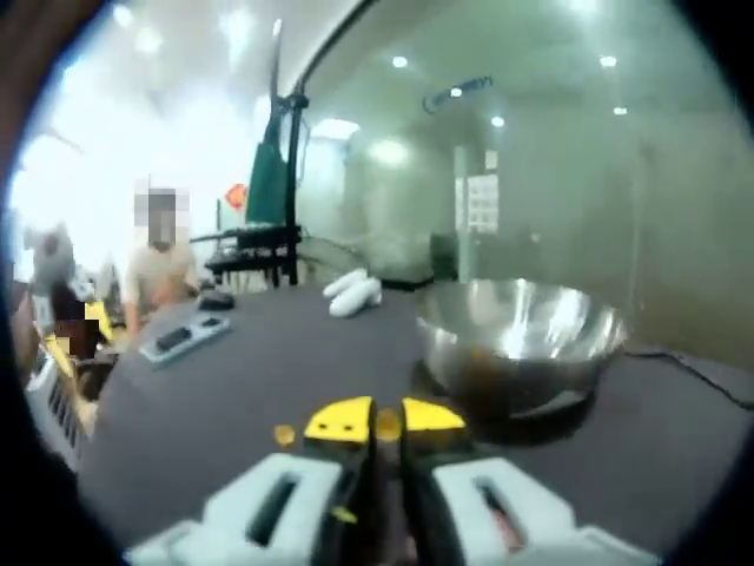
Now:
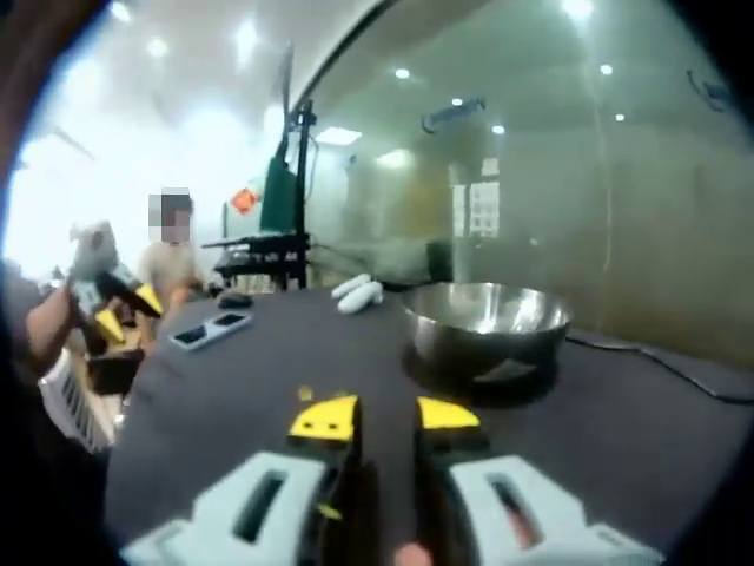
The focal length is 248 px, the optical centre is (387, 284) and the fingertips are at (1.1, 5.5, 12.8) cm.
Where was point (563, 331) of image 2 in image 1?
[617, 353]
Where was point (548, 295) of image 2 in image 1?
[591, 296]
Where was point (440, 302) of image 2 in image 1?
[459, 308]
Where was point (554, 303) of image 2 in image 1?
[600, 306]
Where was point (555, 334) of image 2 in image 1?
[608, 358]
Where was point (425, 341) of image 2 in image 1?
[445, 360]
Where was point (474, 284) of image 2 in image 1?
[500, 283]
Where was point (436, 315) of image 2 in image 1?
[455, 326]
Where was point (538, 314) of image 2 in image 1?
[580, 318]
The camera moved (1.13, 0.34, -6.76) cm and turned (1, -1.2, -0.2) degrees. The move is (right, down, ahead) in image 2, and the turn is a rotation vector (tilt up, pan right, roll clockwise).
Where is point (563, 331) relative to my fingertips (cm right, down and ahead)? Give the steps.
In image 1: (617, 353)
Lens distortion: too large to triangulate
Estimated depth ≈ 18.2 cm
Right of the camera ≈ 16.1 cm
Down from the camera ≈ 4.3 cm
From the fingertips = (right, down, depth) - fingertips = (16.1, 4.3, 18.2) - (1.1, 5.5, 12.8) = (15.0, -1.2, 5.4) cm
Between the fingers? no
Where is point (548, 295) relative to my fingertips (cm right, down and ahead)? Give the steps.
In image 1: (591, 296)
Lens distortion: too large to triangulate
Estimated depth ≈ 27.5 cm
Right of the camera ≈ 21.0 cm
Down from the camera ≈ 1.4 cm
From the fingertips = (right, down, depth) - fingertips = (21.0, 1.4, 27.5) - (1.1, 5.5, 12.8) = (19.9, -4.1, 14.7) cm
Between the fingers? no
